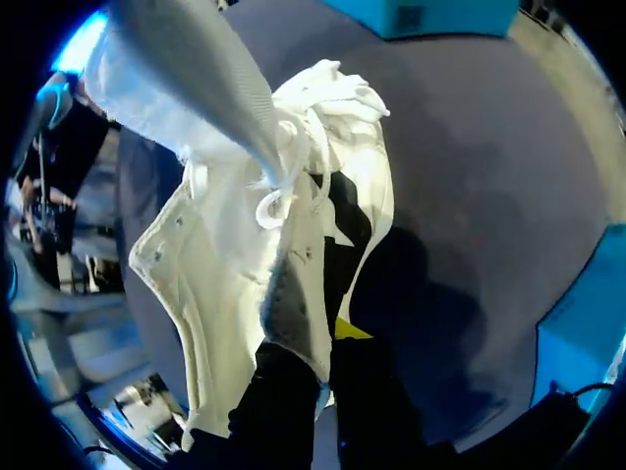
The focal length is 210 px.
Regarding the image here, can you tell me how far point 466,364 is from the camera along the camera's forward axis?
0.140 metres

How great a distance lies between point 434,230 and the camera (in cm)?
16.0

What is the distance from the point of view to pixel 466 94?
14.7 centimetres

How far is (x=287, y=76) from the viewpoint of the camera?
208 millimetres

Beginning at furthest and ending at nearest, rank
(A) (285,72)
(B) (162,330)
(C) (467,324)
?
(B) (162,330) → (A) (285,72) → (C) (467,324)

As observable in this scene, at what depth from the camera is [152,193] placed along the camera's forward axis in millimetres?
273

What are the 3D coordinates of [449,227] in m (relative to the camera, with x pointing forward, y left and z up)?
(0.156, -0.122, 0.007)

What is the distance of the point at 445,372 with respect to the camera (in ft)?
0.482

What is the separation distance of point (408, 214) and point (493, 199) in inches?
3.80

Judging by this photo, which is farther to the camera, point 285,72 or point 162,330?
point 162,330

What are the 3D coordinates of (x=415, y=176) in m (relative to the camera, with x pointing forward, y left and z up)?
(0.166, -0.092, 0.054)

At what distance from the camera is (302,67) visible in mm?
203

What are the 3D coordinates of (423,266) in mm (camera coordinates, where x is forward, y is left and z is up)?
(162, -97, -28)

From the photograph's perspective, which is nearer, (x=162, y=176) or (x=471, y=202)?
(x=471, y=202)

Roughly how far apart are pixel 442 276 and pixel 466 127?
15.7 cm

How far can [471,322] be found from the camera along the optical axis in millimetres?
144

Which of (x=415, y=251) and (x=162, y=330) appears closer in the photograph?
(x=415, y=251)

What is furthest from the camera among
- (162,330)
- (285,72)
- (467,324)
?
(162,330)

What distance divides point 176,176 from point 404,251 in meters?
0.314

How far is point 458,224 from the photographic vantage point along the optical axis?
0.154 meters

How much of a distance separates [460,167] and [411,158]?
51 mm

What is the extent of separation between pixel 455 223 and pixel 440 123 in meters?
0.104

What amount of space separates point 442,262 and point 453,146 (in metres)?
0.113
